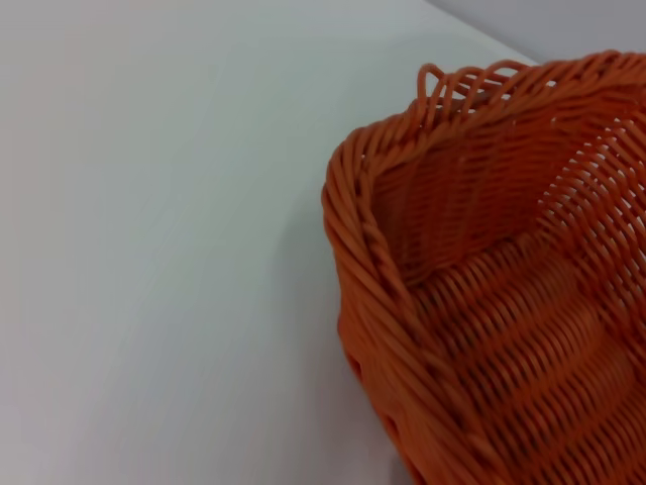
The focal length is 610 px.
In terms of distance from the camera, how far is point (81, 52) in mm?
274

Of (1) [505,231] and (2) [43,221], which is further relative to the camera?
(1) [505,231]

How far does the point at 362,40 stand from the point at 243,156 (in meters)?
0.113

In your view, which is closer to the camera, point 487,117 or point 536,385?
point 487,117

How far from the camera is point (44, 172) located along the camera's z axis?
243 mm

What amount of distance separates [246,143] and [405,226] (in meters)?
0.094

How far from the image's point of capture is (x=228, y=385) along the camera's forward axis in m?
0.231

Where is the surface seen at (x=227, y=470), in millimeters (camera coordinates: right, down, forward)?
(-31, 79, 218)

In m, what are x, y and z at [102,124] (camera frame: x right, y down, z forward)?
(-0.090, -0.051, 0.262)

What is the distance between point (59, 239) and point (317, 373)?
0.111m

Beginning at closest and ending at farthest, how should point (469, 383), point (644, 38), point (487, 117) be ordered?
point (487, 117), point (469, 383), point (644, 38)

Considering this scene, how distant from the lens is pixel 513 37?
1.272ft

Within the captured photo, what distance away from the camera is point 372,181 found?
168 millimetres

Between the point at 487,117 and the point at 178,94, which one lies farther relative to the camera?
the point at 178,94

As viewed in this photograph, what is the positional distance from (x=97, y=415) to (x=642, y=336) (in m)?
0.230

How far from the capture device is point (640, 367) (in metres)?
0.278

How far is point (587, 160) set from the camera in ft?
0.891

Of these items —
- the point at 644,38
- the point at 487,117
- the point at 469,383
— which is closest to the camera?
the point at 487,117

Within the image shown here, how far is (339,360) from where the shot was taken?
0.823 ft

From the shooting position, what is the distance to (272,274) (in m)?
0.258

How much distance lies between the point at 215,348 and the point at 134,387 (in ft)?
0.106

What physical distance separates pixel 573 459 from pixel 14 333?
21.5 centimetres

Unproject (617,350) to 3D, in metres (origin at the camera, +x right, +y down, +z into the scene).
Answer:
(0.135, 0.047, 0.279)
